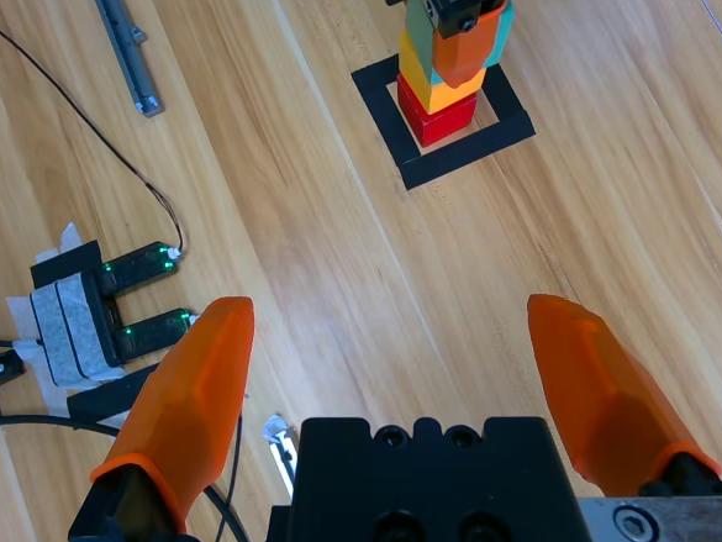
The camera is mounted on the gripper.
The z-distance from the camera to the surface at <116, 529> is 0.074 m.
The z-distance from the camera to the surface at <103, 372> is 0.337 m.
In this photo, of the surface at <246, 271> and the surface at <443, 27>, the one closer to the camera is the surface at <443, 27>.
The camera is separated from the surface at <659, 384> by 0.317 m.
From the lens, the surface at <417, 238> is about 0.348 m away.
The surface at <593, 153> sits 0.345 m from the camera.
